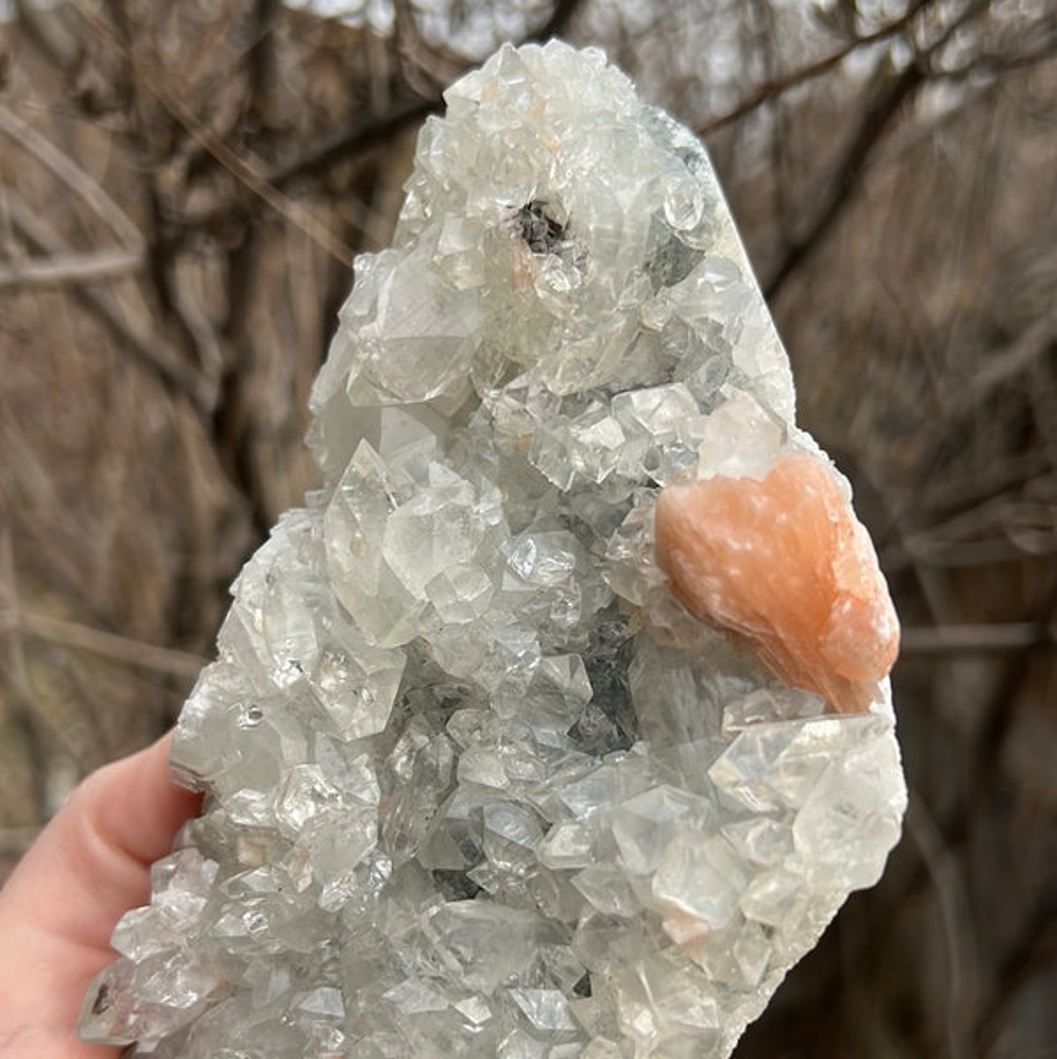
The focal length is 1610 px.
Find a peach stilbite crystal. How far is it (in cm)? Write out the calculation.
Location: (784, 576)
Edge pixels: (690, 482), (886, 675)
Span in the image = √((886 − 690)² + (675 − 482)²) = 275 px
True span ≈ 3.6 cm
Depth = focal length × true span ÷ span in the image = 1610 × 3.6 ÷ 275 = 21.1 cm
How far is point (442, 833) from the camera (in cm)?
23.7
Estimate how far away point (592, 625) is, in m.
0.238
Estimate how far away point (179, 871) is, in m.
0.248
